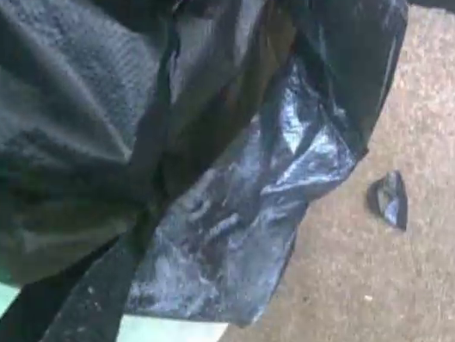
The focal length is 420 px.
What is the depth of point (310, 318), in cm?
38.5
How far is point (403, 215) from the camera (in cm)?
41.4
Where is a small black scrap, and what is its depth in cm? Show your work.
Position in the image: (388, 202)
Endpoints: (369, 207), (407, 198)
Size in pixels = sqrt((407 - 369)^2 + (207 - 198)^2) = 39 px
Actual size: about 3.9 cm
Distance from the camera = focal length * actual size / size in pixels = 420 * 3.9 / 39 = 42.0 cm
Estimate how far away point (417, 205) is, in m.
0.417
